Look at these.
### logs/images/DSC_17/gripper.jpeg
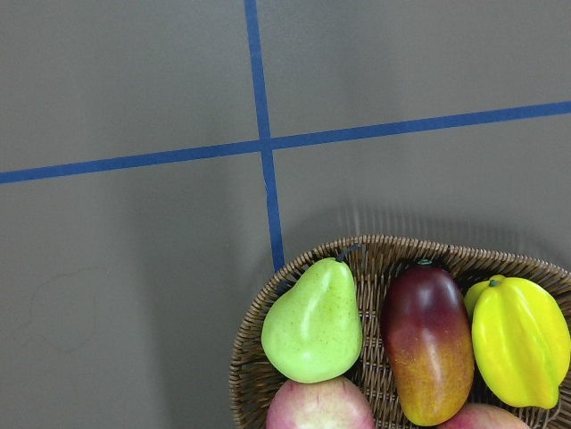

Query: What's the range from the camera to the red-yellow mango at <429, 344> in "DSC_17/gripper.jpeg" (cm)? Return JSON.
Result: {"estimate_cm": 29.2}
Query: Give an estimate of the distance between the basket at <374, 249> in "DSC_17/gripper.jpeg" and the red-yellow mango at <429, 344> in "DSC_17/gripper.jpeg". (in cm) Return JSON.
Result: {"estimate_cm": 7.9}
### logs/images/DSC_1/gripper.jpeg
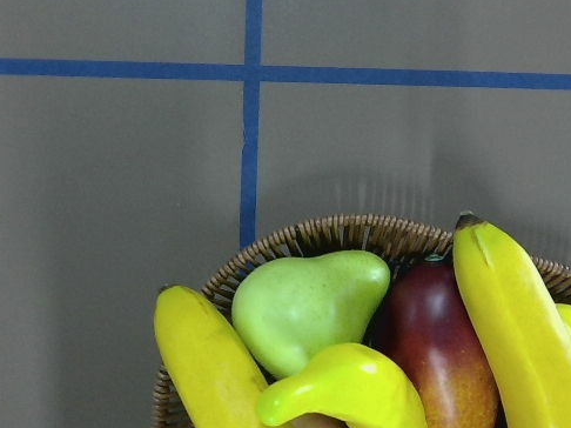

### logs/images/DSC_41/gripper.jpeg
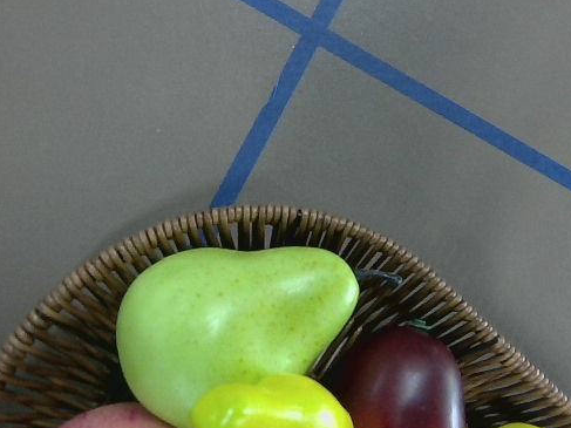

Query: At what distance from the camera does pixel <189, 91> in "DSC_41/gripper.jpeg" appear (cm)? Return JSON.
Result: {"estimate_cm": 26.7}
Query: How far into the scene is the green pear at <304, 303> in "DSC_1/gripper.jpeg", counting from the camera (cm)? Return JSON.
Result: {"estimate_cm": 25.3}
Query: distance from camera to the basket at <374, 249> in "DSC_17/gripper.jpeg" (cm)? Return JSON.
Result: {"estimate_cm": 32.4}
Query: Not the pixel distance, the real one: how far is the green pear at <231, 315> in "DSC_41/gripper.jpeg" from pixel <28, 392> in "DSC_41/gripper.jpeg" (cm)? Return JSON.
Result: {"estimate_cm": 9.9}
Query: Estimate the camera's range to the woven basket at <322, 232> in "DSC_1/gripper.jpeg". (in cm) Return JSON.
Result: {"estimate_cm": 27.9}
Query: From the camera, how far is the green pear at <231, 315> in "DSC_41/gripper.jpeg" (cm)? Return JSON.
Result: {"estimate_cm": 18.7}
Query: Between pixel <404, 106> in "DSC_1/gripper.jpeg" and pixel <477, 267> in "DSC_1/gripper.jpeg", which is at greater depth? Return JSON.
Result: {"estimate": "pixel <404, 106> in \"DSC_1/gripper.jpeg\""}
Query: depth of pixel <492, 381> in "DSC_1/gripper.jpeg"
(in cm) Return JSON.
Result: {"estimate_cm": 24.7}
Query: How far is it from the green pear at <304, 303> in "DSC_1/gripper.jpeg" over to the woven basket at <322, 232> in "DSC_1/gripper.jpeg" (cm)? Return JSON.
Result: {"estimate_cm": 4.3}
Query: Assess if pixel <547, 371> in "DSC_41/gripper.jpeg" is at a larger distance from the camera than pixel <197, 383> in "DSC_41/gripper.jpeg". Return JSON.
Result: {"estimate": true}
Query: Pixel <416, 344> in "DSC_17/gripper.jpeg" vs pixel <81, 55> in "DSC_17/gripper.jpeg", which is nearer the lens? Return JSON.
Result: {"estimate": "pixel <416, 344> in \"DSC_17/gripper.jpeg\""}
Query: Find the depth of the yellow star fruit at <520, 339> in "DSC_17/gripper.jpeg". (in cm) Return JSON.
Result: {"estimate_cm": 28.3}
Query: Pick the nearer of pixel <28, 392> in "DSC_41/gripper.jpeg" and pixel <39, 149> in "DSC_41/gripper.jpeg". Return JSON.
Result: {"estimate": "pixel <28, 392> in \"DSC_41/gripper.jpeg\""}
